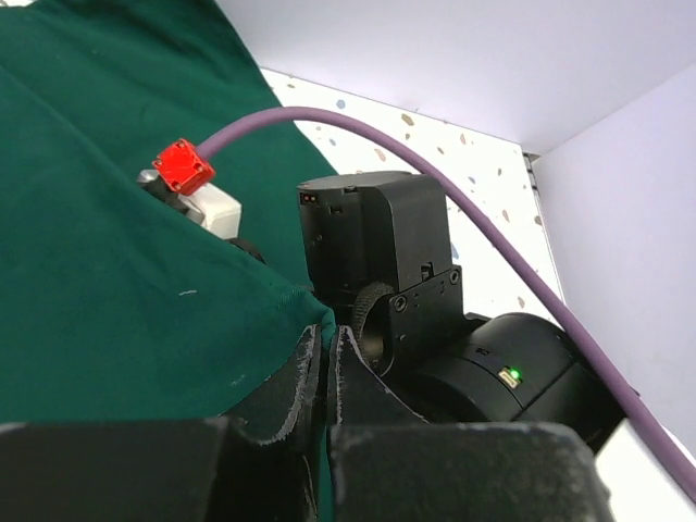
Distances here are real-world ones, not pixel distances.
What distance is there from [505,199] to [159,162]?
498 millimetres

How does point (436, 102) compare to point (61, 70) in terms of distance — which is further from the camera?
point (436, 102)

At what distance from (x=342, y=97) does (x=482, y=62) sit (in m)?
0.163

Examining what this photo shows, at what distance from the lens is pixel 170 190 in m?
0.193

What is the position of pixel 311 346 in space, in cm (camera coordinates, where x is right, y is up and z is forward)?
(-1.3, -2.4, 12.2)

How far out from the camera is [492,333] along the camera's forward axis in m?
0.172

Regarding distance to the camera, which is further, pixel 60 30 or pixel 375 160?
pixel 375 160

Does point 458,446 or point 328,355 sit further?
point 328,355

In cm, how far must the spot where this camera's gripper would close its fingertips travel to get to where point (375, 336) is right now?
3.4

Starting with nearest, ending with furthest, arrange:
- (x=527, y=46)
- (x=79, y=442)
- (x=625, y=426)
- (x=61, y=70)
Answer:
(x=79, y=442)
(x=625, y=426)
(x=61, y=70)
(x=527, y=46)

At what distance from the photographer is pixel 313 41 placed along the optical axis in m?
0.421

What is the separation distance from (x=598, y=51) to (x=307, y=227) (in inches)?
18.47

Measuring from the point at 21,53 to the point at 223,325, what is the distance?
280 mm

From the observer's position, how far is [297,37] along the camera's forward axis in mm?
413

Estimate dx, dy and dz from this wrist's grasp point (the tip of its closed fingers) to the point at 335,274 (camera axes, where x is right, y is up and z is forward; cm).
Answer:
(-0.1, 2.0, 4.1)

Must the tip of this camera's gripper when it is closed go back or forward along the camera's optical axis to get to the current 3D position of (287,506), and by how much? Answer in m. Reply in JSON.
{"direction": "back", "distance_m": 0.092}

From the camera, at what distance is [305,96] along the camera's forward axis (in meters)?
0.457

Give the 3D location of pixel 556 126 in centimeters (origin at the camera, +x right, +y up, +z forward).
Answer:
(29.6, 20.2, 61.8)

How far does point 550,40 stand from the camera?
45.3 centimetres

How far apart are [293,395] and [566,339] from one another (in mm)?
129

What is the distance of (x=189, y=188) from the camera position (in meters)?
0.191

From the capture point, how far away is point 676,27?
455mm

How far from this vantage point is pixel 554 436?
0.033 metres

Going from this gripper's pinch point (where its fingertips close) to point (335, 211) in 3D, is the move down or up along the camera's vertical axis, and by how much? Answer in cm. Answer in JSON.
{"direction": "up", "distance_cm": 4.7}

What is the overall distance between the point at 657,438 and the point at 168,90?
40.6 cm

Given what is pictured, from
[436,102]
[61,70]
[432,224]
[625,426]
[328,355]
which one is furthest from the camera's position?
[436,102]

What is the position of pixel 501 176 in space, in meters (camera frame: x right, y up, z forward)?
(0.209, 0.125, 0.601)
